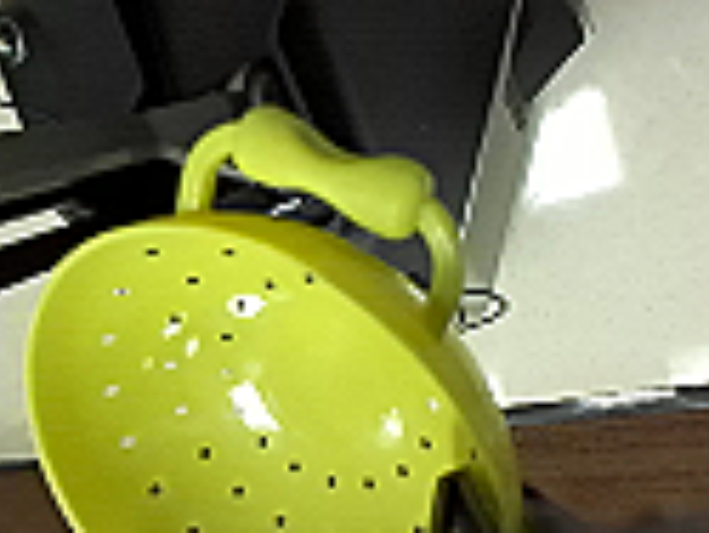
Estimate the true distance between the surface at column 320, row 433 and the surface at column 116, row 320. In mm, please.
69 millimetres

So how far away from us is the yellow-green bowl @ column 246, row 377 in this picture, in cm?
16.3 centimetres

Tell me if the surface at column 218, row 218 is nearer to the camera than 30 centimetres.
Yes

